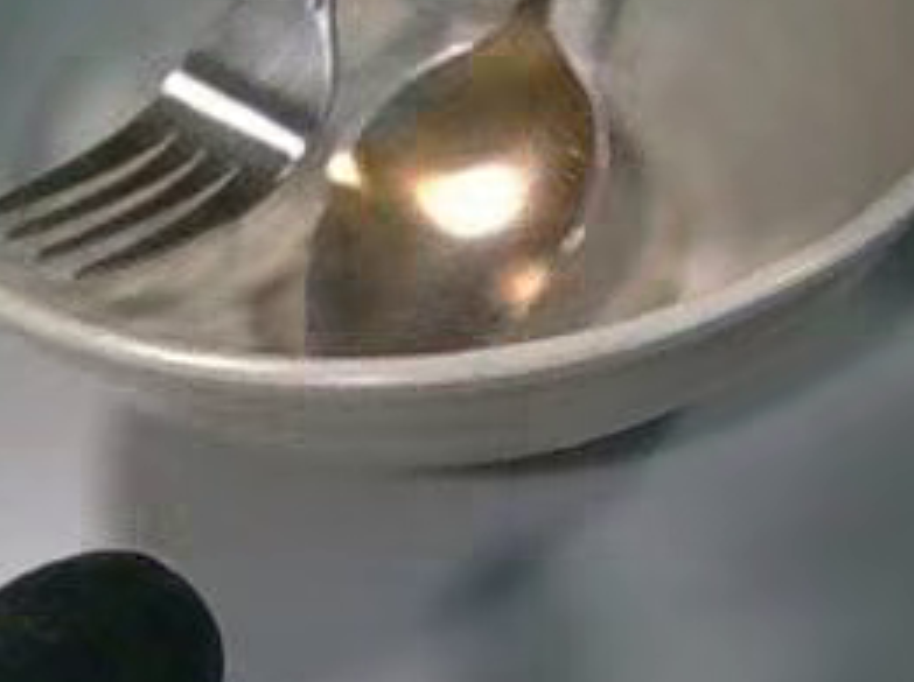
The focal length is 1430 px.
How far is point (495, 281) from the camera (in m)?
0.229
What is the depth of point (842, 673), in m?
0.207
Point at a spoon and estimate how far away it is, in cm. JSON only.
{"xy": [446, 232], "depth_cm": 23.2}
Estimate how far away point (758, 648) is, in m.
0.209
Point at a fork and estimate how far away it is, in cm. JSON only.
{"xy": [236, 117], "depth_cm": 22.1}
